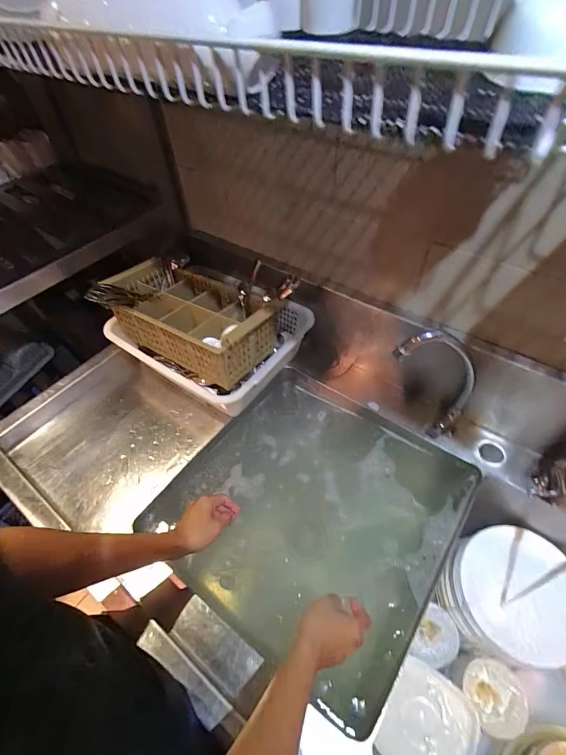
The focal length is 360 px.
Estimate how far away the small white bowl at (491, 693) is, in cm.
68.2
